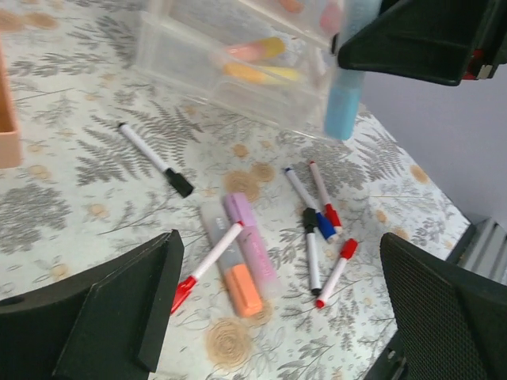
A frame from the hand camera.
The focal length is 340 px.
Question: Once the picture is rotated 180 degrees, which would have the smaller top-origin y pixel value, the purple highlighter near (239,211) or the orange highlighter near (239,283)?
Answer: the orange highlighter

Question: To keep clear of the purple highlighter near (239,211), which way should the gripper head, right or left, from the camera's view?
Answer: right

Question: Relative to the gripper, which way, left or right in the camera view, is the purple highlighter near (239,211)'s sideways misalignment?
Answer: left

